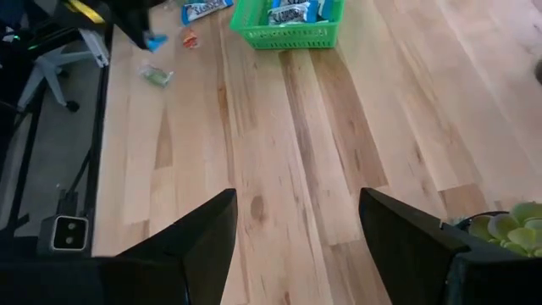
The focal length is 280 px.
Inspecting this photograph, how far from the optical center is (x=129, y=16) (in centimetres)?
35.4

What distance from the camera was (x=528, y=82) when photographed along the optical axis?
11.64 inches

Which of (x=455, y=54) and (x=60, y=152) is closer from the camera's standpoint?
(x=455, y=54)

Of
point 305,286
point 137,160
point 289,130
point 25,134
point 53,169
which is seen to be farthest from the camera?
point 25,134

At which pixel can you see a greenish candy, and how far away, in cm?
[157, 76], 45.7 cm

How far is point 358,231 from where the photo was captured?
0.29m

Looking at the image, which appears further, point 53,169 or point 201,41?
point 53,169

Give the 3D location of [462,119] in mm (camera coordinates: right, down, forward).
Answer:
(206, -36, 301)

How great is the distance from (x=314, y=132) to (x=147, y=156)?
0.25m

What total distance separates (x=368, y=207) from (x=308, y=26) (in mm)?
310

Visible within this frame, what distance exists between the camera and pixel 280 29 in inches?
14.26

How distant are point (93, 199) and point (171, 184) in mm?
134

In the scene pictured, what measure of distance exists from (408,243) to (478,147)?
0.28 m

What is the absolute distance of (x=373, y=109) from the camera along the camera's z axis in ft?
1.10

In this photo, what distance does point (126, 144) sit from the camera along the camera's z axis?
16.98 inches

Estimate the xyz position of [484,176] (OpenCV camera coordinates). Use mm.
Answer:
(212, 25, 276)

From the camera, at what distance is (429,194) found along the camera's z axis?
0.28 metres

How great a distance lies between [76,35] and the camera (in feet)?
1.88
